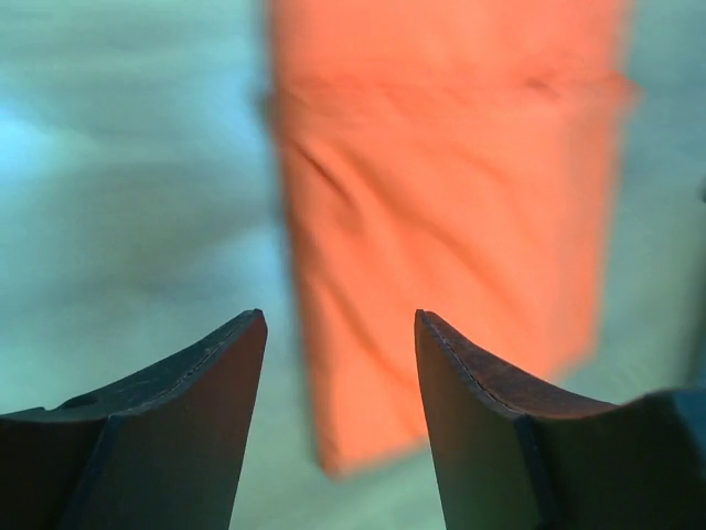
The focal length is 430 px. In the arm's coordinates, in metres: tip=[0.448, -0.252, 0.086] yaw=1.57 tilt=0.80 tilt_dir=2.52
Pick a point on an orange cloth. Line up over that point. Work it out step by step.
Orange cloth: pixel (447, 133)
Spot straight below the gripper: (273, 274)
Error right in the picture ≈ 0.093 m
Error up in the picture ≈ 0.064 m
Picture right, in the arm's axes = (cos(yaw), sin(yaw)) = (cos(1.57), sin(1.57)) = (0.001, 1.000)
Picture up, in the arm's axes = (-sin(yaw), cos(yaw)) = (-1.000, 0.001)
Move = error right × picture right + error up × picture up = 0.093 × (0.001, 1.000) + 0.064 × (-1.000, 0.001) = (-0.064, 0.093) m
New position = tip + move = (0.448, -0.252) + (-0.064, 0.093) = (0.384, -0.159) m
Distance to move = √((-0.064)² + 0.093²) = 0.113 m
Lined up before the move (within 0.02 m)? 0.113 ≥ 0.02, so no
